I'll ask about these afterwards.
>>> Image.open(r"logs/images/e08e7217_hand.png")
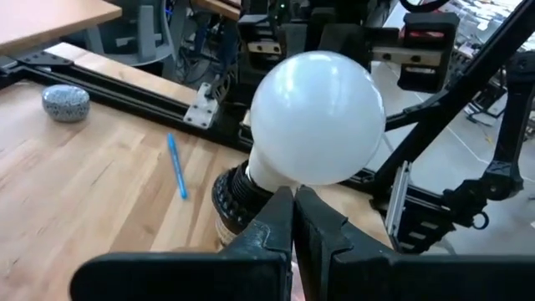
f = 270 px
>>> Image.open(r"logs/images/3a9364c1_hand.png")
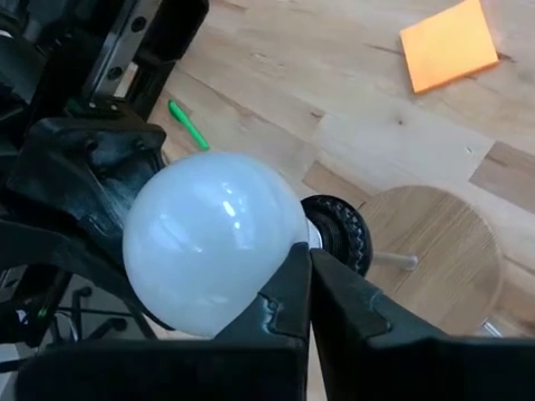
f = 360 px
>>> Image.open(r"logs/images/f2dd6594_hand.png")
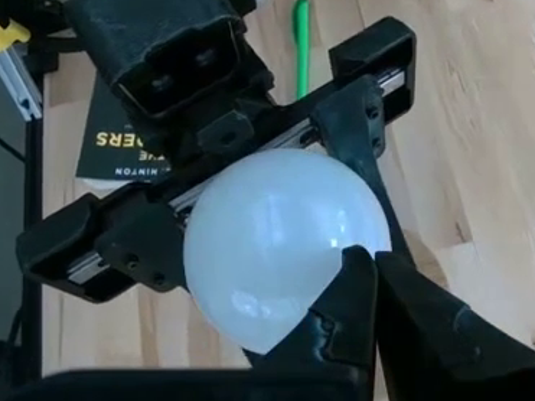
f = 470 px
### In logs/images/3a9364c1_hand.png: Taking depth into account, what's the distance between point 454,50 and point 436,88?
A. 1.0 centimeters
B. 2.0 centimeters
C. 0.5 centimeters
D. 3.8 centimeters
D. 3.8 centimeters

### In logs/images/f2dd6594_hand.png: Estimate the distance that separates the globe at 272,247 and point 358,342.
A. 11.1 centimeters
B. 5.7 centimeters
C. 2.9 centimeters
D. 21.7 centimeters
B. 5.7 centimeters

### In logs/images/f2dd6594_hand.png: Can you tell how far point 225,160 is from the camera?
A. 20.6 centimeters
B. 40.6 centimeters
A. 20.6 centimeters

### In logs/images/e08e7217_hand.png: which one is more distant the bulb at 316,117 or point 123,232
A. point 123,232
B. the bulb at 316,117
A. point 123,232

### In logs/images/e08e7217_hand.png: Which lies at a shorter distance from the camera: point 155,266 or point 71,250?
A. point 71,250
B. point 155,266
B. point 155,266

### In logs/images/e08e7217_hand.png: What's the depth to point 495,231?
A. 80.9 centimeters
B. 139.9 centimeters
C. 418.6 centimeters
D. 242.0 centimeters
D. 242.0 centimeters

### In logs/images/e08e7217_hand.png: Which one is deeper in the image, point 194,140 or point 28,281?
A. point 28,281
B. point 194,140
B. point 194,140

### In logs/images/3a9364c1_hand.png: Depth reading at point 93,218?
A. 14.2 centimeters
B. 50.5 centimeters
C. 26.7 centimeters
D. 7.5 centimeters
A. 14.2 centimeters

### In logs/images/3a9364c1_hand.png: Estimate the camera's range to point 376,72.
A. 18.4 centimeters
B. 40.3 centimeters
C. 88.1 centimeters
B. 40.3 centimeters

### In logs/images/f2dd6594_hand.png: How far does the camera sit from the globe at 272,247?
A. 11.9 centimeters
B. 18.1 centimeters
A. 11.9 centimeters

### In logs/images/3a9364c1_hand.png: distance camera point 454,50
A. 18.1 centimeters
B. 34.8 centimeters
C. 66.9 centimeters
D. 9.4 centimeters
B. 34.8 centimeters

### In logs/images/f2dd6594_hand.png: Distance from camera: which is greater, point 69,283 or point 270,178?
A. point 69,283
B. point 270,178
A. point 69,283

